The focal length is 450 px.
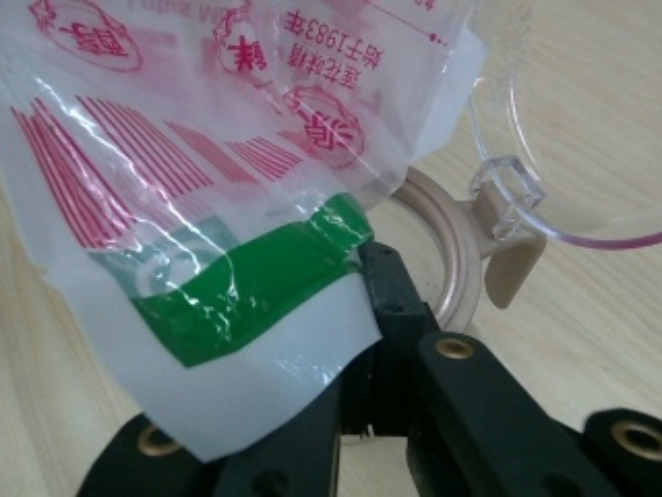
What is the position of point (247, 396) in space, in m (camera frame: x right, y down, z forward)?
(-0.011, 0.020, 0.060)

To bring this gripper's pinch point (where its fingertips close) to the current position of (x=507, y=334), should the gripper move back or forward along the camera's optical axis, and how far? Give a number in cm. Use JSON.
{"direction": "forward", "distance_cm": 10.0}

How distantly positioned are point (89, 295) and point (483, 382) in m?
0.056

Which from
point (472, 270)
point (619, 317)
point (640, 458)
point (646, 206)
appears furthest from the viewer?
point (646, 206)

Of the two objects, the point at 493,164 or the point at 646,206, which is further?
the point at 646,206

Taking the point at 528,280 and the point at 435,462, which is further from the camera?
the point at 528,280

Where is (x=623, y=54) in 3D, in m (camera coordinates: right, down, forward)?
(0.200, -0.132, 0.313)

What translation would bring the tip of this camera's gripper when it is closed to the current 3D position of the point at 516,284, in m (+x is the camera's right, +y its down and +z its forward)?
(0.065, 0.007, 0.059)

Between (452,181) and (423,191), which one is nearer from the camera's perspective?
(423,191)

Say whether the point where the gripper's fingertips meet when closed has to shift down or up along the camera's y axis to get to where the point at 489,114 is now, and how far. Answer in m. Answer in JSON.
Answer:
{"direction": "up", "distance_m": 0.044}

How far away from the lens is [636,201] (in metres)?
0.249

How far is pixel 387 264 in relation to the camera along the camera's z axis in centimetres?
9.6

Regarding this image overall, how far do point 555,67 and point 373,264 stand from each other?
0.287 metres

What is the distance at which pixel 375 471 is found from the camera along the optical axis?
18.4 cm

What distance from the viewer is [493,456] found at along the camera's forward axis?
0.051m

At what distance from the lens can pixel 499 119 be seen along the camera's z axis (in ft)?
0.428

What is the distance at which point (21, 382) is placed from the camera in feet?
0.681

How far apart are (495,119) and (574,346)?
130 mm

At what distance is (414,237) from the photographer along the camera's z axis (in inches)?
5.27

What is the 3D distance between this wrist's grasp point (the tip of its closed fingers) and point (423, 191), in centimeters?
3.7

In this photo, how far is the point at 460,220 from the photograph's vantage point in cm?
13.6

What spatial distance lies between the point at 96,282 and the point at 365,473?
0.517 feet

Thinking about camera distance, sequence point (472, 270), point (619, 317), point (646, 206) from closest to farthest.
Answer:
1. point (472, 270)
2. point (619, 317)
3. point (646, 206)

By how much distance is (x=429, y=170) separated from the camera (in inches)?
10.40

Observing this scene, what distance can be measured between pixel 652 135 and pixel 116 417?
0.330 m

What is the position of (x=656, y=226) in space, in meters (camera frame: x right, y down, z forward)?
(0.171, -0.011, 0.241)

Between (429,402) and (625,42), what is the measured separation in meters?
0.358
